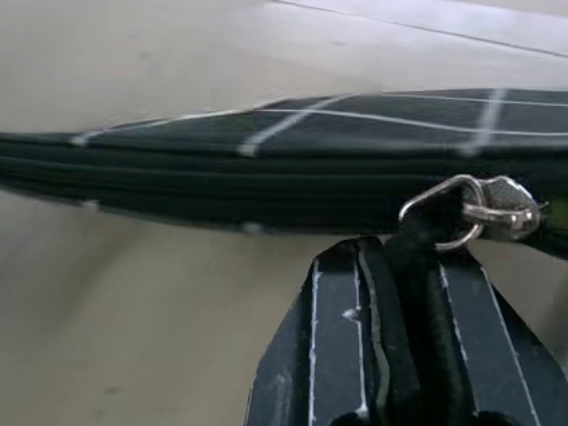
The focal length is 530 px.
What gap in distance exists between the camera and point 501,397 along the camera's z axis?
57 mm

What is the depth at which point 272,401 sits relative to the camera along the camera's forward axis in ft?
0.203

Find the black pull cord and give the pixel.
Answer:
(405,264)

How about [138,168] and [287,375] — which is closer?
[287,375]

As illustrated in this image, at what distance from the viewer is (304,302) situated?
2.86 inches

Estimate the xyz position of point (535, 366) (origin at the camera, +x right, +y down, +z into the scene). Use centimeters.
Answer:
(3.0, 1.8, 6.1)

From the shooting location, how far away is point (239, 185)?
9.9 centimetres

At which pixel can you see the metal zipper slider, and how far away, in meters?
(472, 210), 0.079 meters

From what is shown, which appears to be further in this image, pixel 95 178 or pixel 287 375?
pixel 95 178

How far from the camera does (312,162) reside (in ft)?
0.304

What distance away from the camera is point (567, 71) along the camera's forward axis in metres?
0.170

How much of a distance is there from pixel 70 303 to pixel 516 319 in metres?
0.166

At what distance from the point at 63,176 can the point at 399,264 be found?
8.2cm

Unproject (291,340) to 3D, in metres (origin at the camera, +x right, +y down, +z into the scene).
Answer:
(0.001, 0.016, 0.068)

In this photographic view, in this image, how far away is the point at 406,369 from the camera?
0.205 ft

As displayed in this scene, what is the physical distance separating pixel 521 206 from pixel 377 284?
0.026 meters

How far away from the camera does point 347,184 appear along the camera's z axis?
0.090 metres

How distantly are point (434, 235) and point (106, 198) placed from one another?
0.072 m

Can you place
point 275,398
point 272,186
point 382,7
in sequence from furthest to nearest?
point 382,7 > point 272,186 > point 275,398
